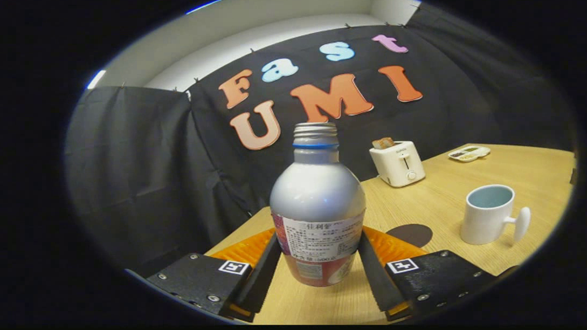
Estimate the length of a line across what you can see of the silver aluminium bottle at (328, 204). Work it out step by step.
Physical size ≈ 6.0 cm
Edge pixels: (270, 204), (365, 204)
Apparent size = 365 − 270 = 95 px
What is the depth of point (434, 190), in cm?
36.4
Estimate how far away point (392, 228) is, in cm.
30.4
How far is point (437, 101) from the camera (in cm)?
62.8
